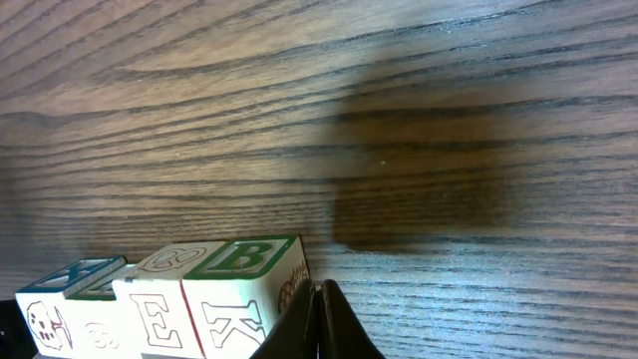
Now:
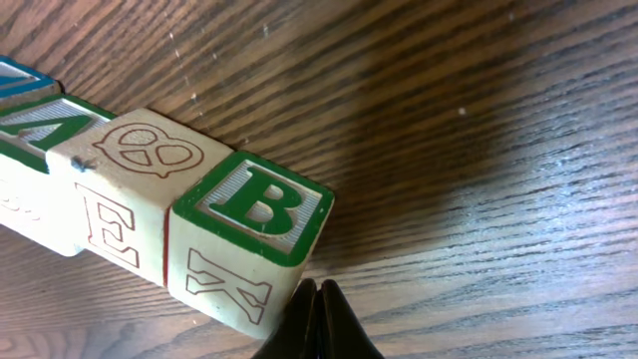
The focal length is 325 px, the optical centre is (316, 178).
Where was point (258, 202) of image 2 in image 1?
moved
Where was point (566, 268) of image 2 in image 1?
out of view
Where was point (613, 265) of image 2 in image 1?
out of view
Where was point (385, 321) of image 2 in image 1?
out of view
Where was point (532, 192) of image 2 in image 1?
out of view
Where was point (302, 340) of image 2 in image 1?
on the gripper
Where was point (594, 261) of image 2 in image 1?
out of view
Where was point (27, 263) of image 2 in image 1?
out of view
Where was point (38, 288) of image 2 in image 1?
out of view
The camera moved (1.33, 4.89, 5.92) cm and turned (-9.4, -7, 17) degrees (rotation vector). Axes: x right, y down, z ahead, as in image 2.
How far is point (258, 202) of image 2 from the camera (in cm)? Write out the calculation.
Match in image 1: it moved, so can't triangulate
Estimated depth ≈ 7.6 cm
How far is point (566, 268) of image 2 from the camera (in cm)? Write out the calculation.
Match in image 1: out of view, so can't triangulate
Estimated depth ≈ 7.7 cm
